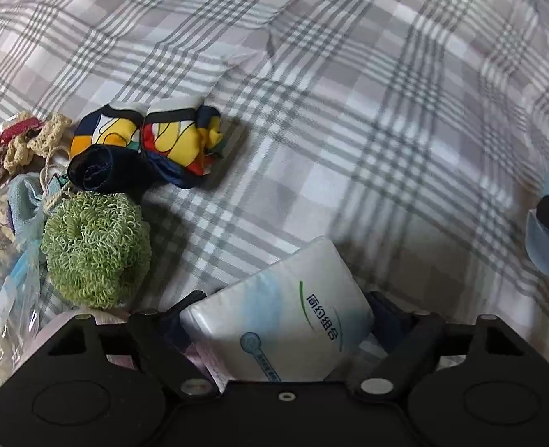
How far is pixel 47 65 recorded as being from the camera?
20.7 centimetres

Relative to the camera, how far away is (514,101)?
10.24 inches

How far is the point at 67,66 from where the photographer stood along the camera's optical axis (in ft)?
0.70

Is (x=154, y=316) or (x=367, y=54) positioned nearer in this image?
(x=154, y=316)

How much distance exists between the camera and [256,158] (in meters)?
0.18

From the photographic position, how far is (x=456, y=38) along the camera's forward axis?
0.26m

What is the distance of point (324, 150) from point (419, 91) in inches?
4.39

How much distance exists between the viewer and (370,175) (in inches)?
7.29

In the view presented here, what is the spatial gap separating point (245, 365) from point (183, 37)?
247 mm

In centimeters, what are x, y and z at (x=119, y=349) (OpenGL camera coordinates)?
(-5.1, -4.0, -8.4)

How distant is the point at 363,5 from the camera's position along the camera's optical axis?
256 mm

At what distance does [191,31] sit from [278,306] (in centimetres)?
23.5

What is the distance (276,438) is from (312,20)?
0.949 ft

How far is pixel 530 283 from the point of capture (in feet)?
0.60

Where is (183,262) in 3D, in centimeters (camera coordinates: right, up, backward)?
(-5.2, -2.2, -16.8)

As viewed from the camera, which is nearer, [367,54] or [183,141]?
[183,141]

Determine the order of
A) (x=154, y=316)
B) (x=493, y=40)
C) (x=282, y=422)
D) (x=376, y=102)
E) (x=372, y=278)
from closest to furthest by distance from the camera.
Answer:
(x=282, y=422)
(x=154, y=316)
(x=372, y=278)
(x=376, y=102)
(x=493, y=40)

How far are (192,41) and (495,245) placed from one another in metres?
0.29

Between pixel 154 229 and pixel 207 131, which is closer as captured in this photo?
pixel 207 131

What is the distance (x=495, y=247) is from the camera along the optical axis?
0.18 metres

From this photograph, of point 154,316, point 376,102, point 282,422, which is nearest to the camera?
point 282,422

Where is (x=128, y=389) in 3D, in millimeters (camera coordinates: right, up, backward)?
(-32, -36, -55)

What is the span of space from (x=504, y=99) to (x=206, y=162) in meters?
0.33
